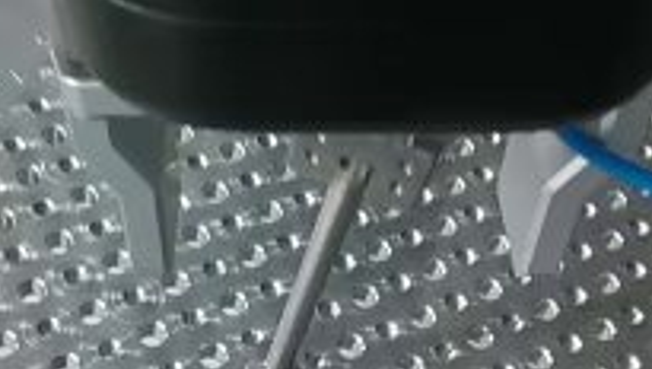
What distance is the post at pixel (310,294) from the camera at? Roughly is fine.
around 25 cm

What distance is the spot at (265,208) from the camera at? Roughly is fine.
around 34 cm

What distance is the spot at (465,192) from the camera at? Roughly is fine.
around 36 cm

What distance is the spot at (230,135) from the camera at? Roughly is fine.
around 35 cm

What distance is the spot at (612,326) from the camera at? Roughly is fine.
around 34 cm

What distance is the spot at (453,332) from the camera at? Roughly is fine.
around 32 cm

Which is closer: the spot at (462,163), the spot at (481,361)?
the spot at (481,361)

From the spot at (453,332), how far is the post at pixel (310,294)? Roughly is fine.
around 9 cm

